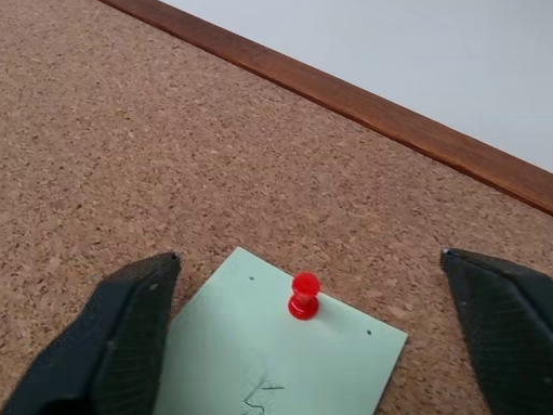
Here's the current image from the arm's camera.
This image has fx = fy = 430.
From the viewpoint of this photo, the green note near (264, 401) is 3.6 inches away.
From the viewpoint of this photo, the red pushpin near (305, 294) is 3.9 inches away.
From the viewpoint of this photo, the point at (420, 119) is 6.4 inches away.
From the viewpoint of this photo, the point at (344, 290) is 4.4 inches away.
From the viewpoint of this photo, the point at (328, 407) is 3.6 inches away.
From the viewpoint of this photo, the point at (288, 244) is 4.8 inches away.
